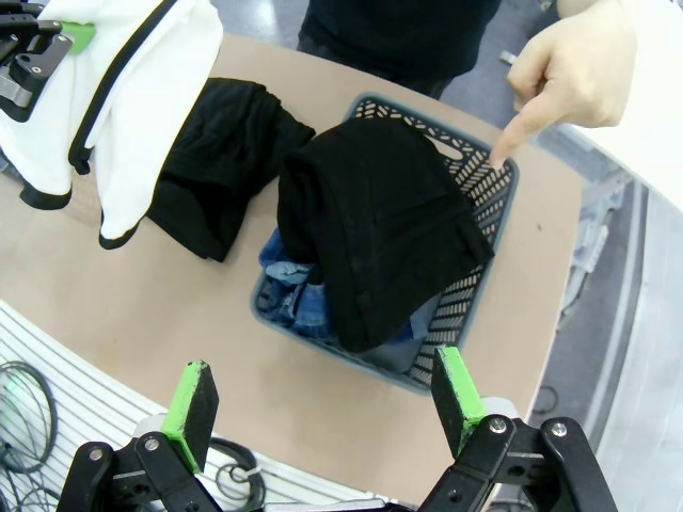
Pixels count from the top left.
Operator: The point at (372, 345) and the point at (145, 325): which of them is farther from the lens?
Robot: The point at (145, 325)
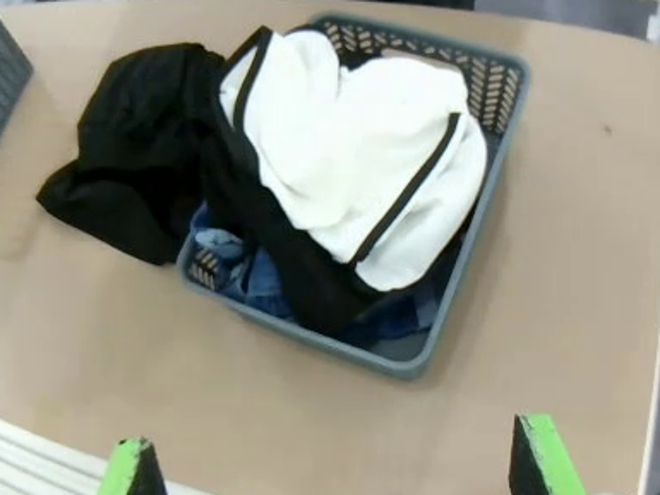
Operator: The point at (196, 406) and the point at (434, 329): which of them is farther from the lens?
Robot: The point at (196, 406)
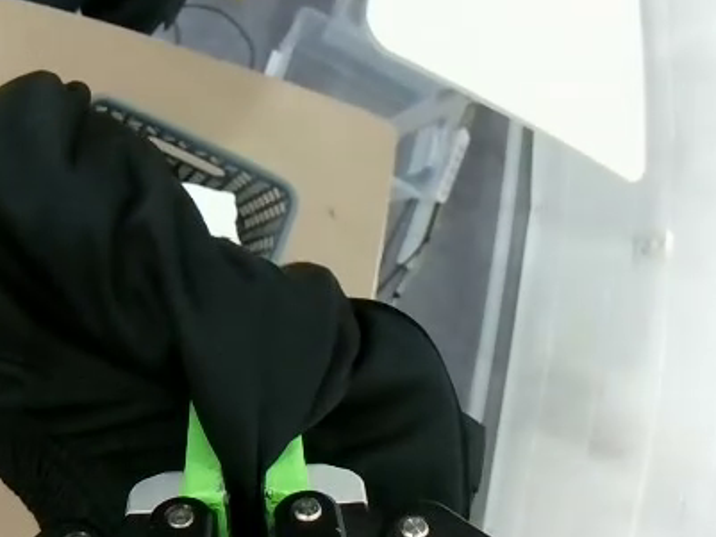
Operator: The point at (427, 38) and the point at (604, 24): which of them is farther from the lens?
Robot: The point at (604, 24)
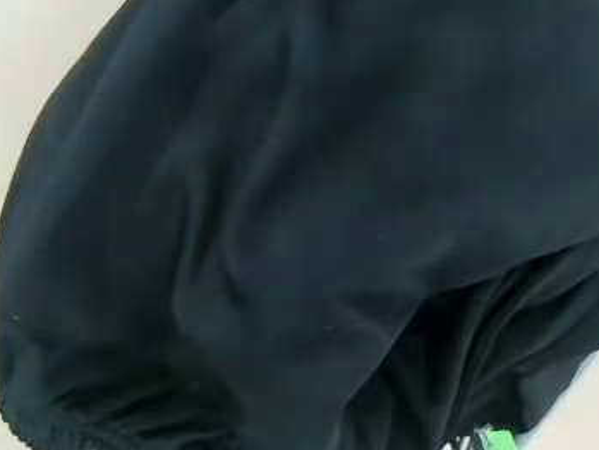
Operator: The point at (546, 433) and the point at (71, 24): which of them is farther from the lens?
Robot: The point at (546, 433)
